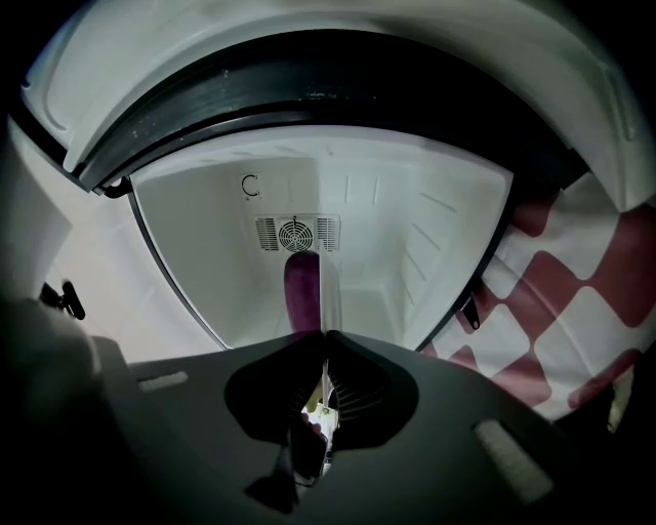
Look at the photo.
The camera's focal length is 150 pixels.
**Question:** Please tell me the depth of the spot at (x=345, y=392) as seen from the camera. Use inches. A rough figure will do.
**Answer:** 3

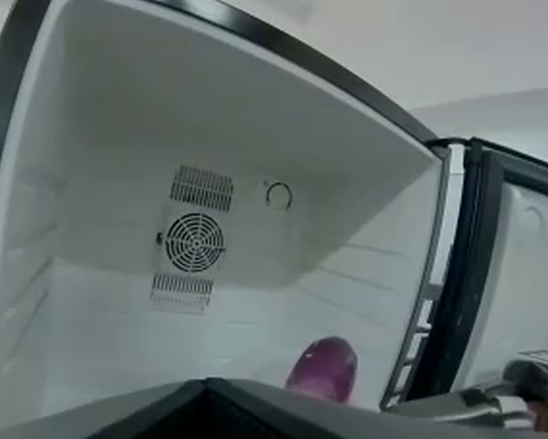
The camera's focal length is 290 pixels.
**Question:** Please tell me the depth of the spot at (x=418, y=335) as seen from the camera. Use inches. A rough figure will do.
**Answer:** 12

